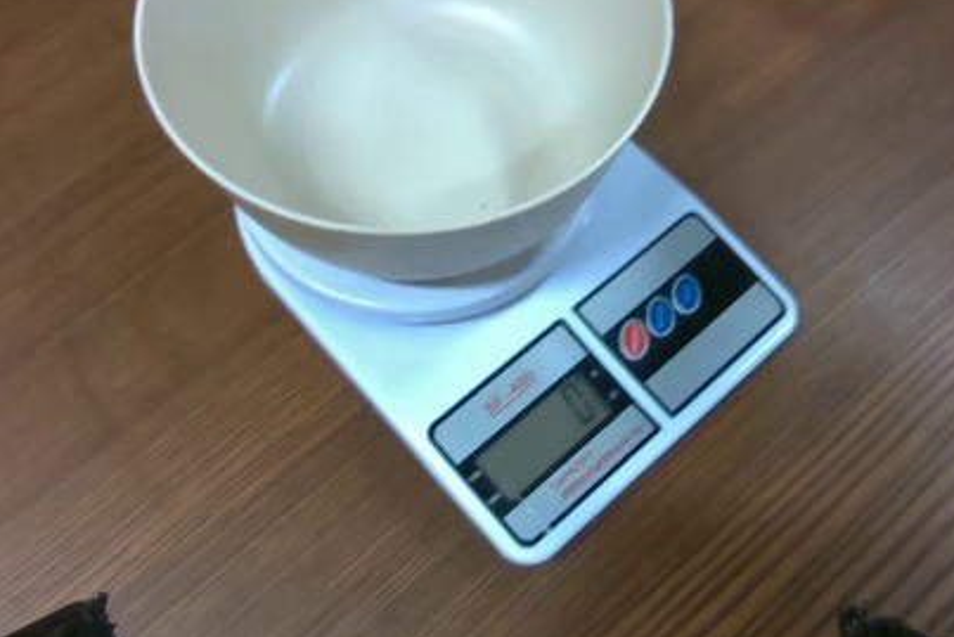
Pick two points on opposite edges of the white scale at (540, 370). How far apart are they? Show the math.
True size ≈ 15.0 cm
Edges: (374, 404), (650, 158)
Size in the image = √((650 - 374)² + (404 - 158)²) = 370 px
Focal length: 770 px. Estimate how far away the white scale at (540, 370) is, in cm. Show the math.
Depth = focal length · true size / size in the image = 770 · 15.0 / 370 = 31.2 cm
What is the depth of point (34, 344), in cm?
30.9
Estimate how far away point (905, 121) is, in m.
0.354
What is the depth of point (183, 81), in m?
0.248
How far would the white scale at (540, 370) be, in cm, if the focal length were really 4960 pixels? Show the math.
Depth = focal length · true size / size in the image = 4960 · 15.0 / 370 = 201.1 cm
